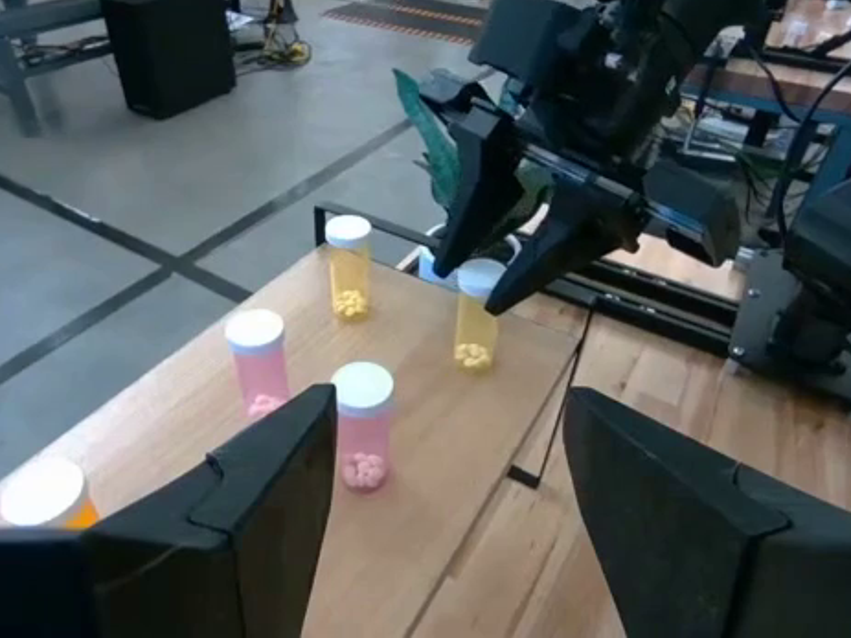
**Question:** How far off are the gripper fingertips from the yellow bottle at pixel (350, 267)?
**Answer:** 262 mm.

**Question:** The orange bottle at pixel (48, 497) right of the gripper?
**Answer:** No.

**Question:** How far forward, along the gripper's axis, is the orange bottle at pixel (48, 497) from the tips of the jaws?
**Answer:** 72 mm.

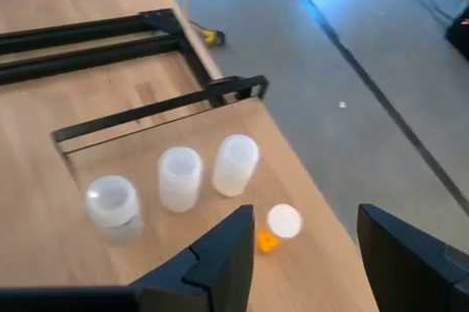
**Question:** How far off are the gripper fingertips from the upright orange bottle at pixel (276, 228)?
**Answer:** 133 mm.

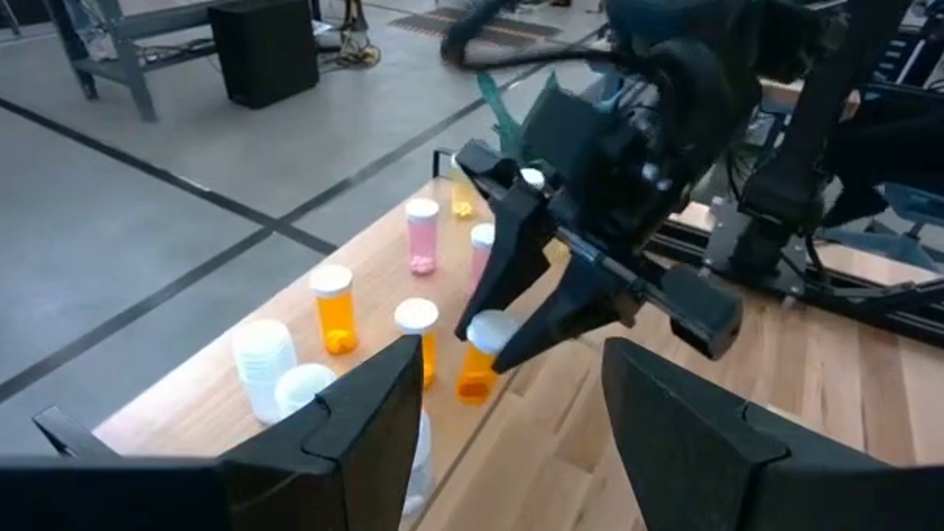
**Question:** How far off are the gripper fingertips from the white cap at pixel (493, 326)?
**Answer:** 175 mm.

